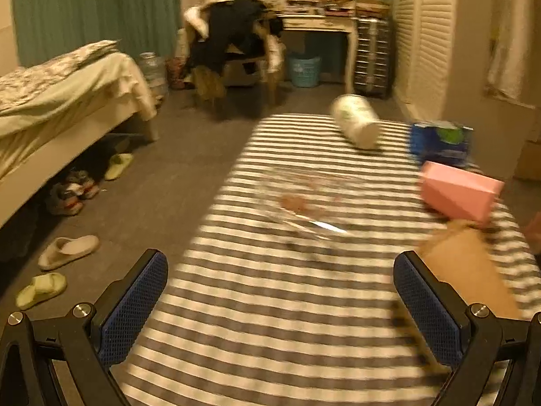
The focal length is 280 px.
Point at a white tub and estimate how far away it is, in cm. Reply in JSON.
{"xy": [356, 126], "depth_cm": 41.7}
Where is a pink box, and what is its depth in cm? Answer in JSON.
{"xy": [460, 191], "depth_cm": 25.7}
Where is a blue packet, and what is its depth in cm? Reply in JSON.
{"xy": [440, 141], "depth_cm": 36.3}
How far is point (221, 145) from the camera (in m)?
1.57
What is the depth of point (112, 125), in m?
1.25
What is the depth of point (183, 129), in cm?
178.5
